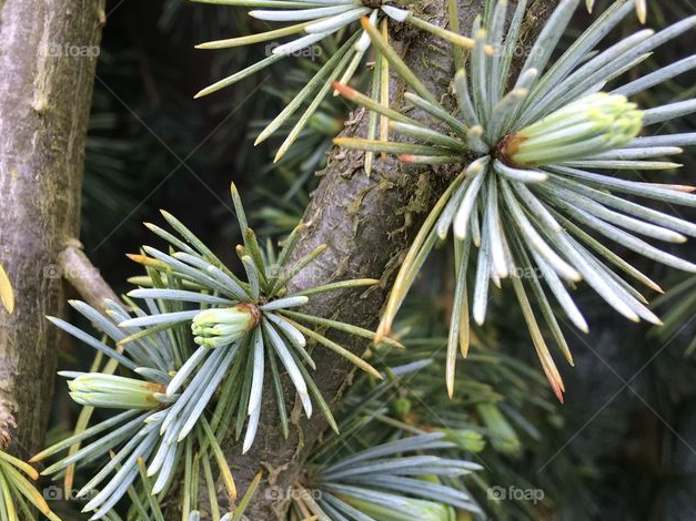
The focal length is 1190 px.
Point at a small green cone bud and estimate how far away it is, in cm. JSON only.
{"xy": [575, 132], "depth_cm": 11.4}
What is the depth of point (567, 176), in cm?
12.7
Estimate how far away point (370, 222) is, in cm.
14.0
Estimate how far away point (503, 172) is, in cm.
12.1
